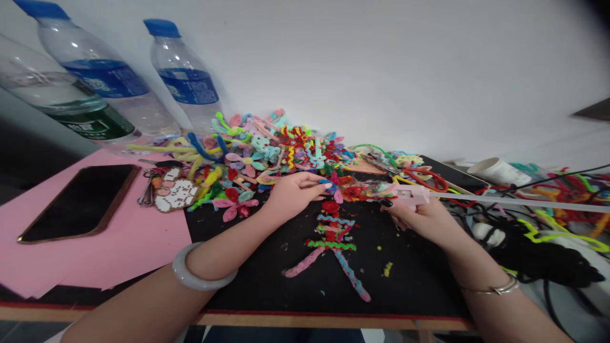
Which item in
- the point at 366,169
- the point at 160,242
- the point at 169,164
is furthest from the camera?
the point at 366,169

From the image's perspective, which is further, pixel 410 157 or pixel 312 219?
pixel 410 157

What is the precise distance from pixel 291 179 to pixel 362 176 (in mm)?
194

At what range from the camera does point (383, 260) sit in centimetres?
22.9

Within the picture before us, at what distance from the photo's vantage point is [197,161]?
254 millimetres

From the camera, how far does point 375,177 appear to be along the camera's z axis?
35.4 centimetres

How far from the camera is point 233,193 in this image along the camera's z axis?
0.811ft

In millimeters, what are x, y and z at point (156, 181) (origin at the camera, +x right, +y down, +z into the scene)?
(-244, 22, 247)

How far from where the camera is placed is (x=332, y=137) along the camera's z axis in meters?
0.354

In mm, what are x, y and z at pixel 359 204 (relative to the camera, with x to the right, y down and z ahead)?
(107, 85, 293)

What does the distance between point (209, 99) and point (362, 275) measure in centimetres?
43.0

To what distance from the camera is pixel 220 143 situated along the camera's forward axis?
0.795ft

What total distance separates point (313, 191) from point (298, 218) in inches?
2.93

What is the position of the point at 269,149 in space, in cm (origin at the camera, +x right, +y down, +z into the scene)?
(-6.4, -5.6, 27.4)

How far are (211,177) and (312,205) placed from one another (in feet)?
0.609

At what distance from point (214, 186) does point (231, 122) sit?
18.1cm

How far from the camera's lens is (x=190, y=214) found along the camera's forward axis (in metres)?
0.236

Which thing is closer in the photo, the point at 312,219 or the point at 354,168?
the point at 312,219

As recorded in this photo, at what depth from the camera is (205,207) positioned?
24.5 cm

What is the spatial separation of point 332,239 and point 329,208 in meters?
0.063

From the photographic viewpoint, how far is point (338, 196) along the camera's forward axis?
0.840 ft

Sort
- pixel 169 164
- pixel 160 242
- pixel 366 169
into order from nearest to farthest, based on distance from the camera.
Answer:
pixel 160 242
pixel 169 164
pixel 366 169
